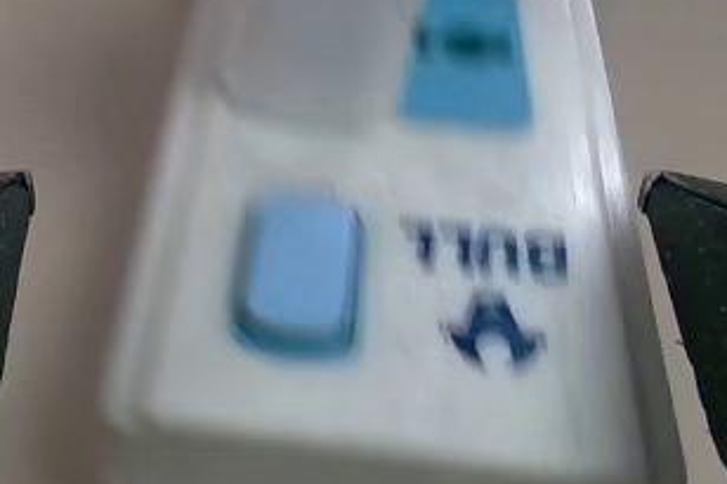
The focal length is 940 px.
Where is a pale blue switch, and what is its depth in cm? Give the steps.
Pixel: (300, 246)
Endpoints: (238, 271), (360, 278)
Size in pixels = √((360 - 238)² + (278 - 271)²) = 122 px
True size ≈ 1.3 cm
Depth = focal length · true size / size in pixels = 940 · 1.3 / 122 = 10.0 cm
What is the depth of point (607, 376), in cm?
9.4
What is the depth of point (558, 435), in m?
0.09
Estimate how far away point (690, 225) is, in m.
0.09
